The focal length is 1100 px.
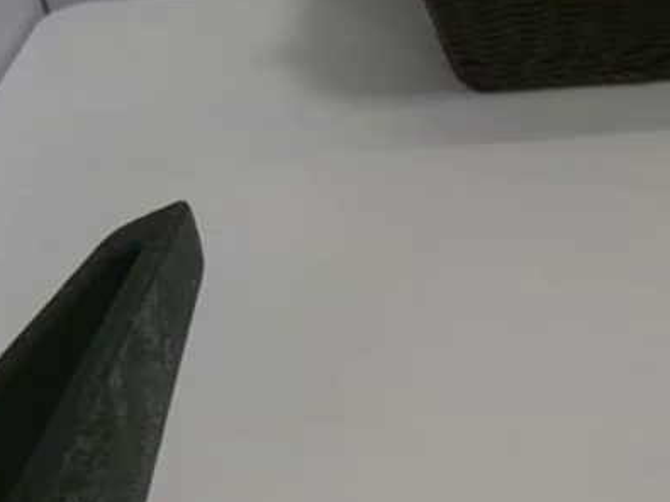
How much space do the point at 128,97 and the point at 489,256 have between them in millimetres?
249

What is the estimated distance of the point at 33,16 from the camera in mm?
711

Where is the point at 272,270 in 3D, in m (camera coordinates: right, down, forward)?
(-0.024, 0.008, 0.462)

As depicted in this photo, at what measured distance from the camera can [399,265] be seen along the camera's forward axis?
45.1 cm

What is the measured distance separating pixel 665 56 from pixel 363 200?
173 millimetres

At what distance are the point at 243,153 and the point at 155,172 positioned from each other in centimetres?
4.2

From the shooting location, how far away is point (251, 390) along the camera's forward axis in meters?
0.404

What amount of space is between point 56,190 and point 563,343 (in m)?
0.262

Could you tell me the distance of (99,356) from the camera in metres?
0.099

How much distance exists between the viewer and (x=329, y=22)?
2.144 ft

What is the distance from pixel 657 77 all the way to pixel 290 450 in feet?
0.958

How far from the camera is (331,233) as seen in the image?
0.479m

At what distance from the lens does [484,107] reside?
550 mm

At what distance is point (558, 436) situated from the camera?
36.0cm

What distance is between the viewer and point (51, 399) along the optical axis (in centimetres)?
9.5

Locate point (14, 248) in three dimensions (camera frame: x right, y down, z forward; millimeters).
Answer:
(-136, -1, 505)

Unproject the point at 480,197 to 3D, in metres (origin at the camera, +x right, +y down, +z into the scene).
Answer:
(0.066, -0.024, 0.484)
